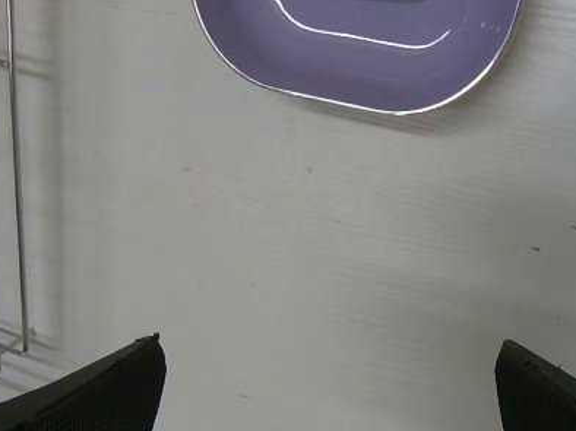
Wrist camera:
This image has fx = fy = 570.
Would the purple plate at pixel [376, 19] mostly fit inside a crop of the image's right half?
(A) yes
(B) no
A
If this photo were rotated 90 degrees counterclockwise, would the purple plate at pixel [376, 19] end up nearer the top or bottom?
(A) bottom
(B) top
B
